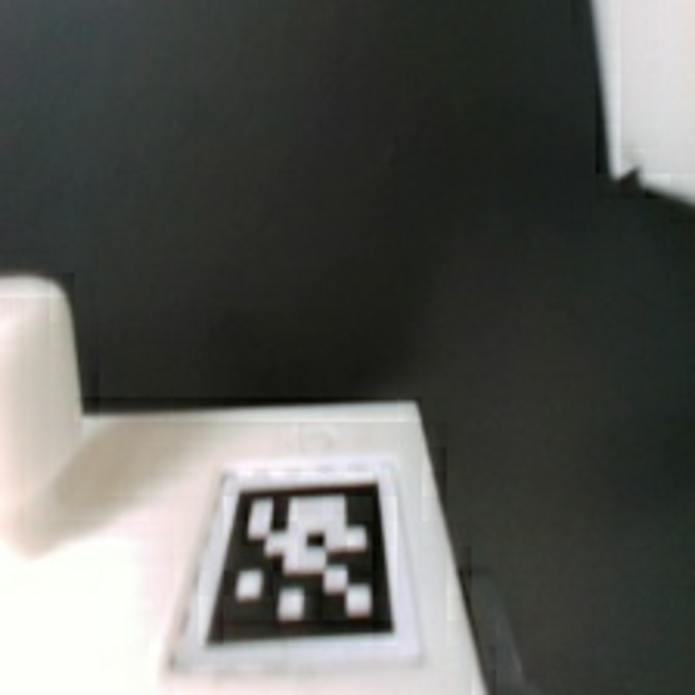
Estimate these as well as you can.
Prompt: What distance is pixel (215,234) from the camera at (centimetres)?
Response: Around 10.1 cm

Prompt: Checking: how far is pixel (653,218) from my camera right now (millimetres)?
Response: Around 105 mm

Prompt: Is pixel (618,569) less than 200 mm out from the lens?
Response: Yes

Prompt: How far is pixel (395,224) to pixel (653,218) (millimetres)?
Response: Around 55 mm

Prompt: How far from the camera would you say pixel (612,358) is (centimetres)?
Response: Around 11.0 cm

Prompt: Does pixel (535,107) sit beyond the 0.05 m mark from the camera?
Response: Yes

